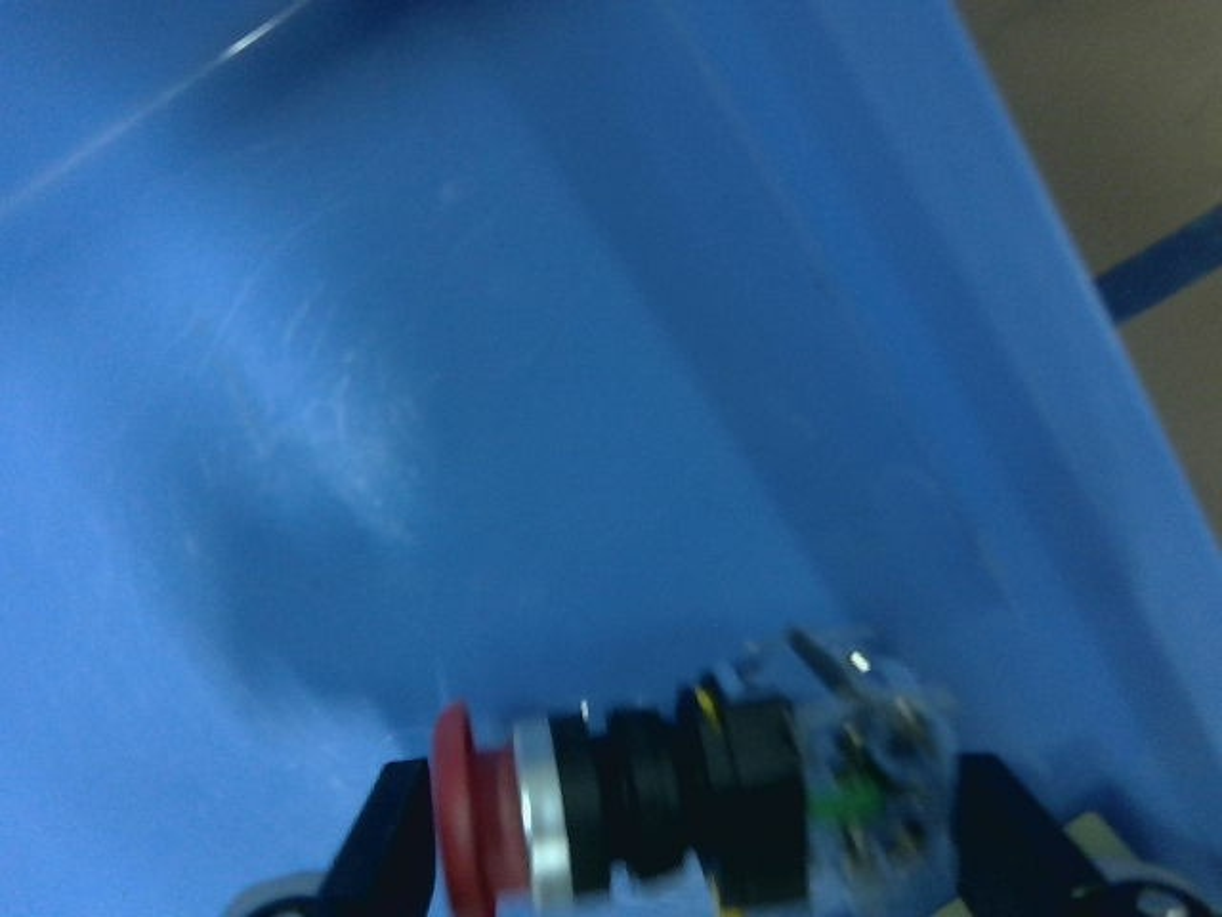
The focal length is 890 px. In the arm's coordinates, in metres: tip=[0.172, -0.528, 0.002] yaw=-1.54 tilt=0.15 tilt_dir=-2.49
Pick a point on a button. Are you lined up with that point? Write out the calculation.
Button: pixel (690, 822)
Spot straight below the gripper: (685, 779)
Error right in the picture ~ -0.004 m
Error up in the picture ~ 0.011 m (measured in the arm's xy plane; from this camera angle, the point appears below the landing spot)
Picture right, in the arm's axes = (cos(yaw), sin(yaw)) = (cos(-1.54), sin(-1.54)) = (0.031, -1.000)
Picture up, in the arm's axes = (-sin(yaw), cos(yaw)) = (1.000, 0.031)
Move = error right * picture right + error up * picture up = -0.004 * (0.031, -1.000) + 0.011 * (1.000, 0.031) = (0.011, 0.004) m
Target = tip + move = (0.172, -0.528) + (0.011, 0.004) = (0.183, -0.524) m
Distance to move = sqrt(0.011**2 + 0.004**2) = 0.012 m
Lined up (within 0.02 m)? 0.012 < 0.02, so yes
